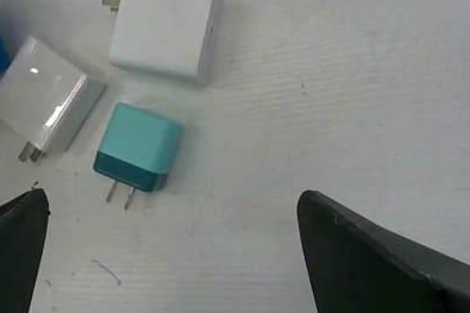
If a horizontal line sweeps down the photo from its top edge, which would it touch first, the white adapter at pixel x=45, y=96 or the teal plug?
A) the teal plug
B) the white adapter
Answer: B
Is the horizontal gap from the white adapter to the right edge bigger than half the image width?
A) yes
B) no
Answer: A
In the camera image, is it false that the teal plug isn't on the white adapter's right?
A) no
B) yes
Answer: B
